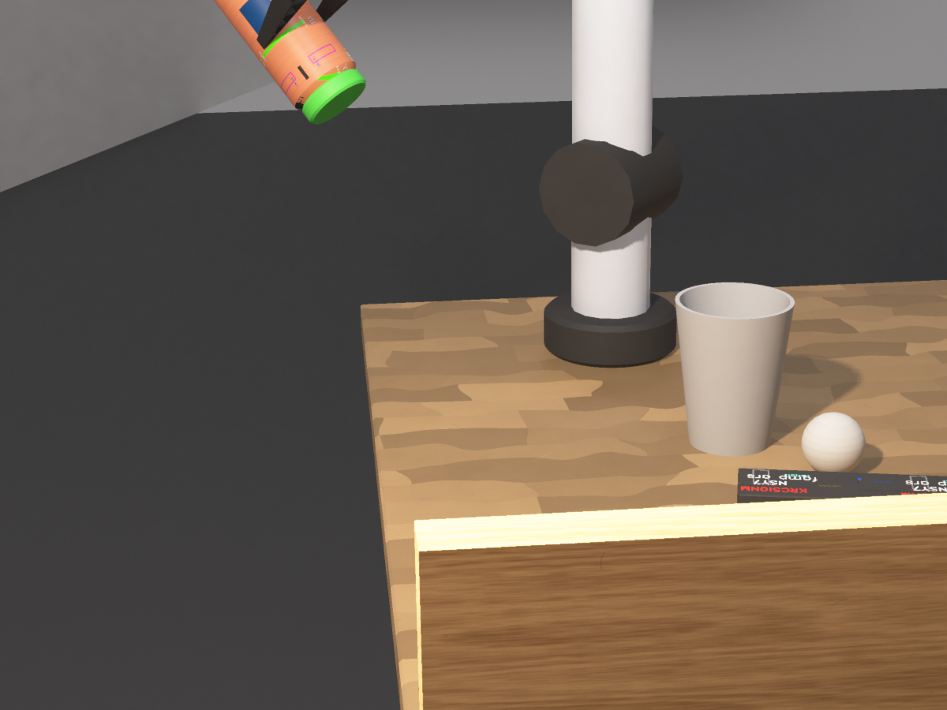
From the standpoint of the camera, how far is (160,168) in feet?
15.910

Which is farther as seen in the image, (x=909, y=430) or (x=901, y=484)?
(x=909, y=430)

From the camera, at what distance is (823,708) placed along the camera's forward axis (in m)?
0.525

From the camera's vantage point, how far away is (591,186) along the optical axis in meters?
1.403

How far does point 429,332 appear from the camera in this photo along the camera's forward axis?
1.531 metres

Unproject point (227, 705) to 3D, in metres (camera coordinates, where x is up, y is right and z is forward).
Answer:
(-0.432, -0.303, 2.239)

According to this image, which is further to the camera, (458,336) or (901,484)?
(458,336)

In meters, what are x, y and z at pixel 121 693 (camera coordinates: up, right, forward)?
(-0.422, -0.440, 2.272)

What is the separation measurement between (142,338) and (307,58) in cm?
208.8

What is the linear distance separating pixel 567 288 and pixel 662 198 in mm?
2371

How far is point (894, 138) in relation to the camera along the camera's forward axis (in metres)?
5.055

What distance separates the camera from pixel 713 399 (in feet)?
4.121

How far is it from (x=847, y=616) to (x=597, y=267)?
93.3cm

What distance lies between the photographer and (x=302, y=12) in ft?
5.058

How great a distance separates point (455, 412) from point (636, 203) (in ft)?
0.703

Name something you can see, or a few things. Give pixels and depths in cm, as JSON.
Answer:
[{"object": "ball", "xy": [833, 442], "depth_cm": 121.4}]

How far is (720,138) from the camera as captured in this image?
16.685 ft
